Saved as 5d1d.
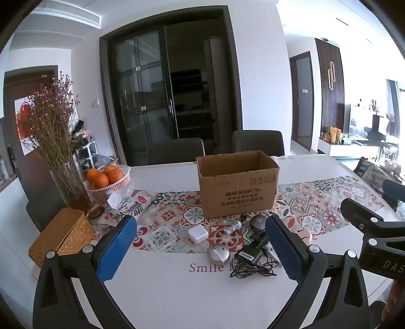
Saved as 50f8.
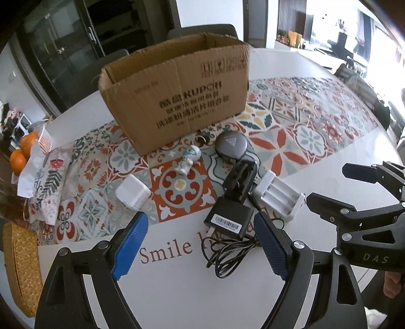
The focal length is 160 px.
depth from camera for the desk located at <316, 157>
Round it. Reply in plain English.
24 centimetres from the camera.
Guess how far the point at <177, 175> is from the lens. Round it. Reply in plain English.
It's 25 centimetres away.
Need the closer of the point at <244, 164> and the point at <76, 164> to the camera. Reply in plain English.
The point at <244, 164>, I think.
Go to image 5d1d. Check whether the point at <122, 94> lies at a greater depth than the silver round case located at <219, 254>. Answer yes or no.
Yes.
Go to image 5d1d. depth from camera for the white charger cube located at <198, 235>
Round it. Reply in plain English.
About 39 centimetres from the camera.
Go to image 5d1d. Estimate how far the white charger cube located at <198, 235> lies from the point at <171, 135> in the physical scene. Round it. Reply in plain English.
About 157 centimetres apart.
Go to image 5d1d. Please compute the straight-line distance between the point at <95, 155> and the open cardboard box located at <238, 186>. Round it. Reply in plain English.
Roughly 198 centimetres in a straight line.
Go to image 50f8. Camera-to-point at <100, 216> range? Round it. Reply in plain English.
The point at <100, 216> sits about 23 centimetres away.
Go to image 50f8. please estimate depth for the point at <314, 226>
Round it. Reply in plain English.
Approximately 19 centimetres.
